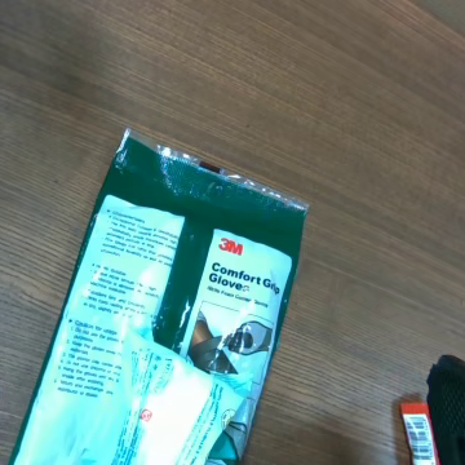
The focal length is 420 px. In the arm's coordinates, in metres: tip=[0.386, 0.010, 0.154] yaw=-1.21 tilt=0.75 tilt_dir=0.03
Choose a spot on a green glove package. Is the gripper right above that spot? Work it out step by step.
Green glove package: at (164, 342)
Where the gripper would land: (138, 356)
Error right in the picture ≈ 0.015 m
Error up in the picture ≈ 0.007 m
Picture right, in the arm's axes = (cos(yaw), sin(yaw)) = (cos(-1.21), sin(-1.21)) = (0.353, -0.936)
Picture up, in the arm's axes = (-sin(yaw), cos(yaw)) = (0.936, 0.353)
Move = error right * picture right + error up * picture up = 0.015 * (0.353, -0.936) + 0.007 * (0.936, 0.353) = (0.012, -0.012) m
New position = tip + move = (0.386, 0.010) + (0.012, -0.012) = (0.398, -0.002) m
Length of the move = sqrt(0.012^2 + (-0.012)^2) = 0.017 m
Lined up (within 0.02 m)? 0.017 < 0.02, so yes
